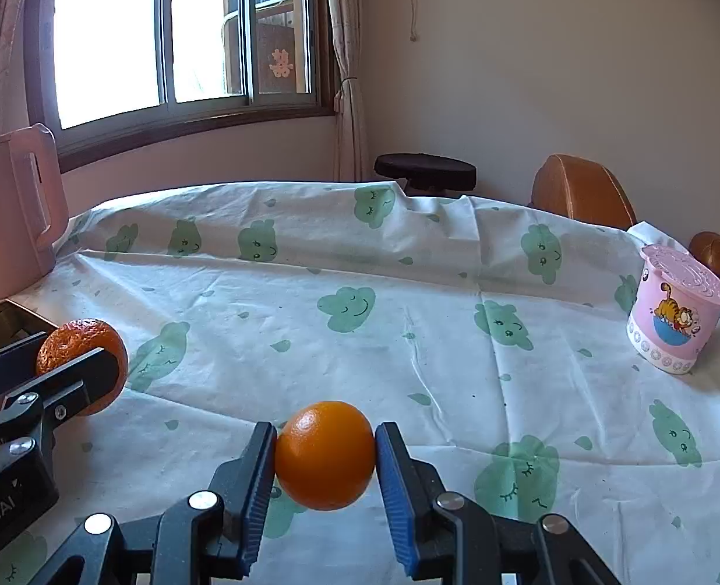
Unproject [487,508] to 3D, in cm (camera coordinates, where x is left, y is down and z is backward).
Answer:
(-6.1, 9.5, -13.4)

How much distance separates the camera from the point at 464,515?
0.065 meters

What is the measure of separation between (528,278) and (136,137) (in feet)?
4.442

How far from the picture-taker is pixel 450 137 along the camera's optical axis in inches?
86.00

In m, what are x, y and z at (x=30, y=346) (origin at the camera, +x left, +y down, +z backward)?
(0.149, 0.019, -0.110)

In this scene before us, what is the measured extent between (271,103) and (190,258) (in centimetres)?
175.5

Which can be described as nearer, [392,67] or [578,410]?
[578,410]

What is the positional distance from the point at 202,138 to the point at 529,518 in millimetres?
1623

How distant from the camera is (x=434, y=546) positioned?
6.1 cm

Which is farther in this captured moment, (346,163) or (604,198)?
(346,163)

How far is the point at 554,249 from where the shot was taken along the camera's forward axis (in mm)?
319

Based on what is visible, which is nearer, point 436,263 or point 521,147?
point 436,263

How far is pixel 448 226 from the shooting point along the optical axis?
33.7 centimetres

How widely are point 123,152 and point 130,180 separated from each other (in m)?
0.119

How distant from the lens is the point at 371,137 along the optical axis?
7.796ft

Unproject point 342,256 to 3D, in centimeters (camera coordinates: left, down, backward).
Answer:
(1.6, -3.4, -33.8)

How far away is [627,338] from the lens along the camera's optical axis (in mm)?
264

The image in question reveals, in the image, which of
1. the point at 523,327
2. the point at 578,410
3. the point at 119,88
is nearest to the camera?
the point at 578,410

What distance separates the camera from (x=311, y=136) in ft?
6.598

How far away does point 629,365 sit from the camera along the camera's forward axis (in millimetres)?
232

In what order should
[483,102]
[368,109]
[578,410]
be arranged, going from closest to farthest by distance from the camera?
[578,410] < [483,102] < [368,109]

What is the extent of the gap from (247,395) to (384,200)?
0.246 m

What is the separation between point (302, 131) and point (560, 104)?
1.614 metres
